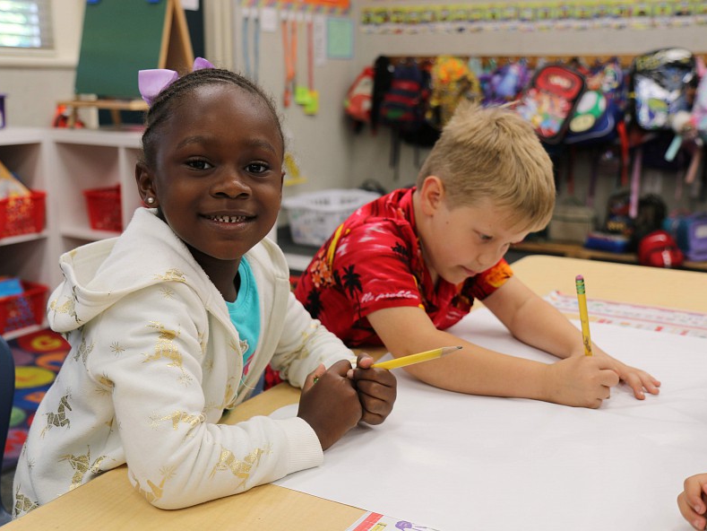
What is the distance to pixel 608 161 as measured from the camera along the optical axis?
3771 mm

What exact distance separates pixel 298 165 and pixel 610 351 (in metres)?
3.21

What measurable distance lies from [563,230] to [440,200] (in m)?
2.99

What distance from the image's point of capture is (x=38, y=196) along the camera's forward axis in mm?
2804

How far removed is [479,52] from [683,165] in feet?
4.22

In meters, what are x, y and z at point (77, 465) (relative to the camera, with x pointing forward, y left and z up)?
(0.82, 0.30, -0.22)

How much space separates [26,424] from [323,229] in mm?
1906

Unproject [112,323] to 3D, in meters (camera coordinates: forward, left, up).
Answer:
(0.76, 0.24, -0.06)

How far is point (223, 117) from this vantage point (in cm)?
79

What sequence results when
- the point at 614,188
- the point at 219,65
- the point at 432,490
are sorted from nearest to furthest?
1. the point at 432,490
2. the point at 219,65
3. the point at 614,188

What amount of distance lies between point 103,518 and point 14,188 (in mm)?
2333

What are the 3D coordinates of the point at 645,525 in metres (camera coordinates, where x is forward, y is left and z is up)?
(0.68, -0.27, -0.24)

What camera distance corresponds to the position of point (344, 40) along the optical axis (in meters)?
4.47

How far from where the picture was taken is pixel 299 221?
3855mm

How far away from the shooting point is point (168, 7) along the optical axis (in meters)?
2.68

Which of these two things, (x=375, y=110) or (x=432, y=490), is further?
(x=375, y=110)

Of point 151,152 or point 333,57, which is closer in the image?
point 151,152

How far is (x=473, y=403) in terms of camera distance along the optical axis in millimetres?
976

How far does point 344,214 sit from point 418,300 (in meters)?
2.70

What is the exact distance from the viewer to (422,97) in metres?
4.07

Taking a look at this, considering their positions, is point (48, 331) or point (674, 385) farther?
point (48, 331)

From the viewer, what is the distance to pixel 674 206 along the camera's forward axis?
152 inches

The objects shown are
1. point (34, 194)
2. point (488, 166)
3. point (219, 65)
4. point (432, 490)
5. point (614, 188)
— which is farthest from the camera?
point (614, 188)
